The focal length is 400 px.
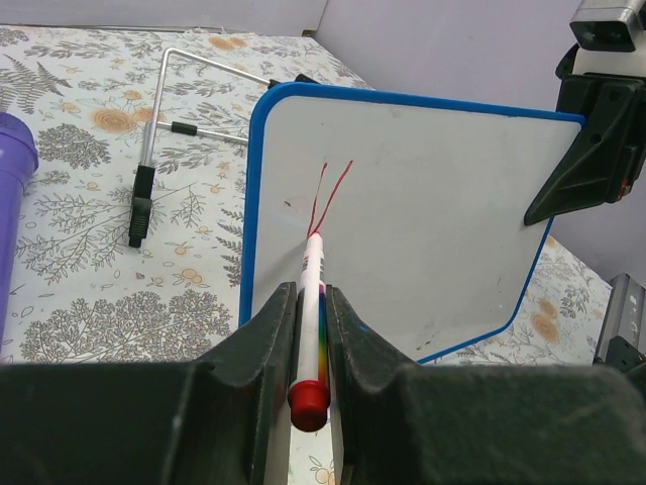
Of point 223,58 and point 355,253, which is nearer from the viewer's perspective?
point 355,253

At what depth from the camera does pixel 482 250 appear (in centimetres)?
31.5

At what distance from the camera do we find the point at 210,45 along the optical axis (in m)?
0.592

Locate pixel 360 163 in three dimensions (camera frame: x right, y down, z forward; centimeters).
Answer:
(2.5, -4.4, 21.2)

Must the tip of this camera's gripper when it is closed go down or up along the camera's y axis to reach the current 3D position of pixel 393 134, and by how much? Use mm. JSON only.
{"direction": "up", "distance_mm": 78}

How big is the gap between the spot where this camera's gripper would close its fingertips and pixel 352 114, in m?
0.097

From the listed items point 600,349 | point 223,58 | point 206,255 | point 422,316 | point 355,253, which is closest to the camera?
point 355,253

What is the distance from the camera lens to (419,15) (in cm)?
70.0

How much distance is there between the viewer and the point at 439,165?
9.69 inches

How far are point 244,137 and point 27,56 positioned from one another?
0.776 ft

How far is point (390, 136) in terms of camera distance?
21.5 cm

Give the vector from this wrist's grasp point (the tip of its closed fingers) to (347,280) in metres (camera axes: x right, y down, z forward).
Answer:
(0.022, 0.003, 0.098)

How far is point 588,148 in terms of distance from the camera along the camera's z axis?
0.311 meters

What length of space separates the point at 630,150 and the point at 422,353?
233 mm

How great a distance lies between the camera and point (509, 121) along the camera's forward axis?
0.265 metres

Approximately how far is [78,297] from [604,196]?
1.364ft

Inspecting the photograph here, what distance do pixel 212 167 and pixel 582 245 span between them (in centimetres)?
62.4

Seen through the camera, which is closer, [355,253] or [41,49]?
[355,253]

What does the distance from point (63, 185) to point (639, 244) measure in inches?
30.80

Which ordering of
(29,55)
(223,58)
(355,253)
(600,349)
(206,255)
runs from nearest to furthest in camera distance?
(355,253) < (206,255) < (29,55) < (600,349) < (223,58)

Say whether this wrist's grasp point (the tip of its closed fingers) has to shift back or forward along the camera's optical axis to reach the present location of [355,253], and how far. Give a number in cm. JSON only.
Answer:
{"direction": "forward", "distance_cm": 9.1}

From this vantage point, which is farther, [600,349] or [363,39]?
[363,39]

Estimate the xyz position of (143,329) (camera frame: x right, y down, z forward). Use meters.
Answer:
(-0.118, 0.058, 0.272)

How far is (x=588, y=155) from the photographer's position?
31.1 centimetres

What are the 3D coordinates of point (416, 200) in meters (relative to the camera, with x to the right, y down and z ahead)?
(0.064, -0.029, 0.248)

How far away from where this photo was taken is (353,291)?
254 mm

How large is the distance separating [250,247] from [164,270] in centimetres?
14.1
